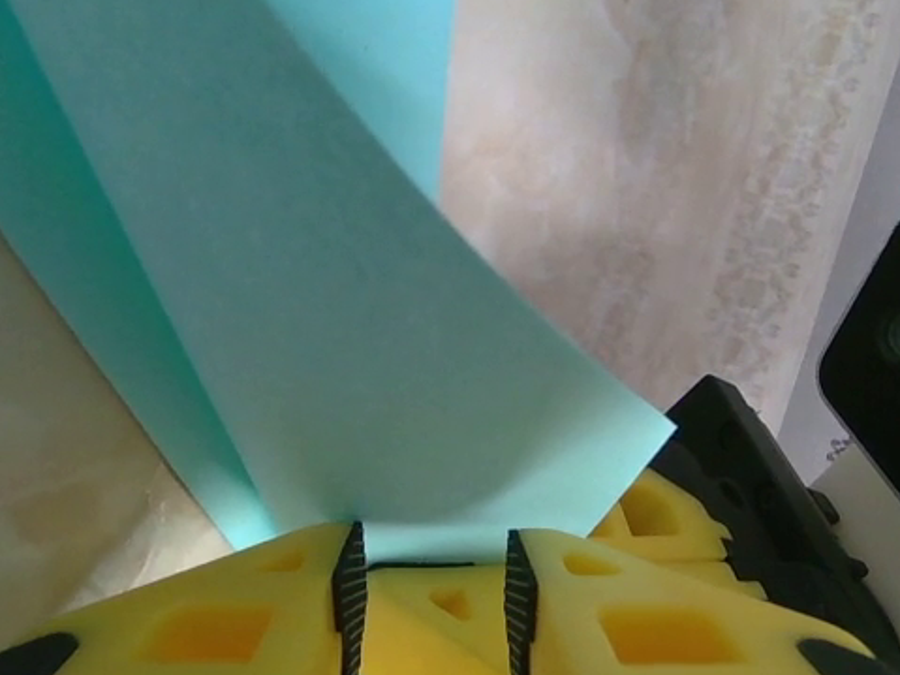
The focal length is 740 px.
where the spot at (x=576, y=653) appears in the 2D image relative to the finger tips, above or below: Below.
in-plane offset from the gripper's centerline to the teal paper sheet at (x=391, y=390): Left: 5 mm / up: 23 mm.
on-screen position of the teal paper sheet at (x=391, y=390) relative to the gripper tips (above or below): Above.
